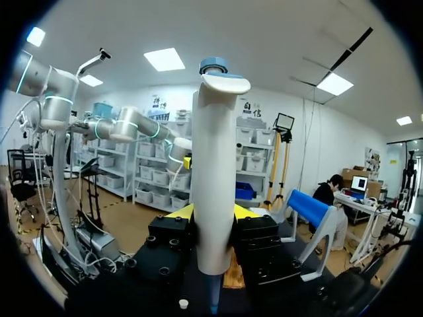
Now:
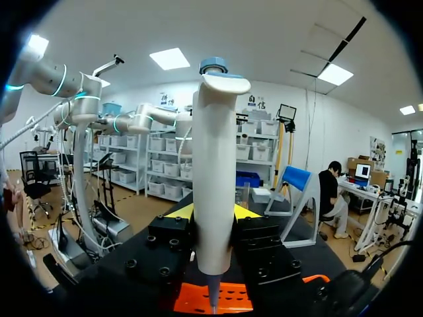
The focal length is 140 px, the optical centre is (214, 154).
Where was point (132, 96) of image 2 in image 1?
[124, 97]
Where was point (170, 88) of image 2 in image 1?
[163, 90]
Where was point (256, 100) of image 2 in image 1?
[251, 107]
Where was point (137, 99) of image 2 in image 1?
[128, 101]
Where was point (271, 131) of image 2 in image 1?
[266, 141]
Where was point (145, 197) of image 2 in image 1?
[133, 205]
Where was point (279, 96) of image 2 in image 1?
[276, 104]
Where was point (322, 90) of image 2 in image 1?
[320, 100]
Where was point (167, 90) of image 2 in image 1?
[160, 93]
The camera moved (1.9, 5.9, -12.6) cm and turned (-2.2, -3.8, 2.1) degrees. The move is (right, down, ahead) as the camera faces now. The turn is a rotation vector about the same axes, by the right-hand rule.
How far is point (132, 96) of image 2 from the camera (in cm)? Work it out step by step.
Match in image 1: (124, 97)
Lens distortion: too large to triangulate
Depth ≈ 318.4 cm
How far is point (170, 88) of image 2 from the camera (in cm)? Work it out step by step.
Match in image 1: (163, 90)
Lens distortion: too large to triangulate
Depth ≈ 296.6 cm
